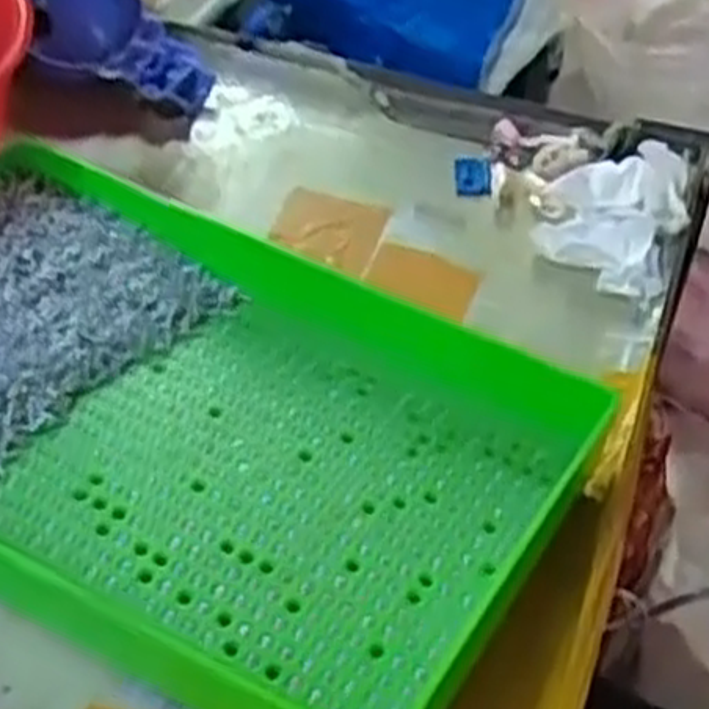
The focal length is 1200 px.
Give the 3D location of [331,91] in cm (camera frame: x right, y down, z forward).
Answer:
(-1.0, -11.8, 54.4)

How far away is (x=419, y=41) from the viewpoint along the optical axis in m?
0.57

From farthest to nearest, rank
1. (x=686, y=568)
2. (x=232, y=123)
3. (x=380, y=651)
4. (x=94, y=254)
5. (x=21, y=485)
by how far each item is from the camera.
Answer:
1. (x=686, y=568)
2. (x=232, y=123)
3. (x=94, y=254)
4. (x=21, y=485)
5. (x=380, y=651)

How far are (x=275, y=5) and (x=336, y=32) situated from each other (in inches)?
1.56

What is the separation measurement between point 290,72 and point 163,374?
19.5 cm

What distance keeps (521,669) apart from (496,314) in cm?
14.5

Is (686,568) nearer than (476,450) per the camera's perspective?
No

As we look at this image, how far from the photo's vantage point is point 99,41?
0.55 meters

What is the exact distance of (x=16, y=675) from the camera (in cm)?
33.9

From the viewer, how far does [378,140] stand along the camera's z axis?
1.737ft

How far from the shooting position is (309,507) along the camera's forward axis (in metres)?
0.37

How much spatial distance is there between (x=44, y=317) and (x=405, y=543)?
0.473 ft

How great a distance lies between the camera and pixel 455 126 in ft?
1.75

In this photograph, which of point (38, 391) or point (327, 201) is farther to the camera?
point (327, 201)

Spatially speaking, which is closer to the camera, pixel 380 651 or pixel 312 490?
pixel 380 651

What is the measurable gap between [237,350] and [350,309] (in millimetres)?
43

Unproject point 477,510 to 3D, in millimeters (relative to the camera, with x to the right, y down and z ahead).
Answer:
(39, 49, 371)

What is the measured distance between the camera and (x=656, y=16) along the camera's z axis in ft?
2.78

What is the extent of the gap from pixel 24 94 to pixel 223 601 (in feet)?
0.91

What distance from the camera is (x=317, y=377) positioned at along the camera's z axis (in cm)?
41.1

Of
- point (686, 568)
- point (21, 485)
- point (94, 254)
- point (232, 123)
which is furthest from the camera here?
point (686, 568)

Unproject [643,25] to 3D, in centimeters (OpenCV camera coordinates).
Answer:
(20.6, -23.4, 84.8)

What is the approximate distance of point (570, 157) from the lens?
20.04 inches
